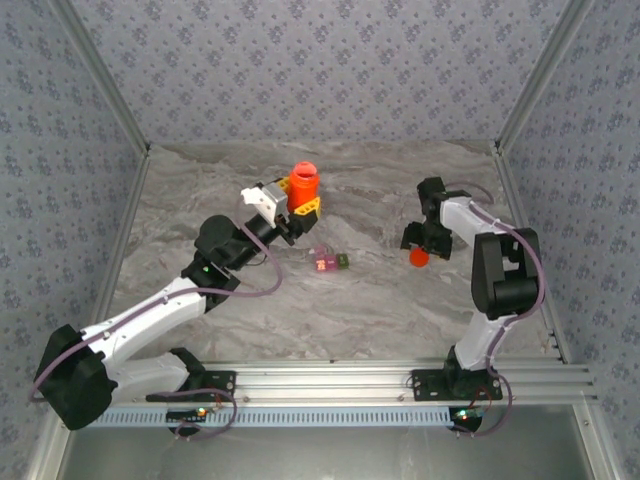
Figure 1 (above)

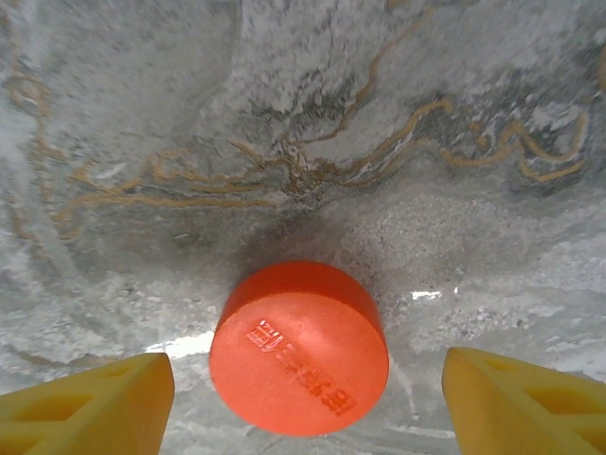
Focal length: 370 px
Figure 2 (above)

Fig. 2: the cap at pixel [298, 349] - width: 0.048 metres
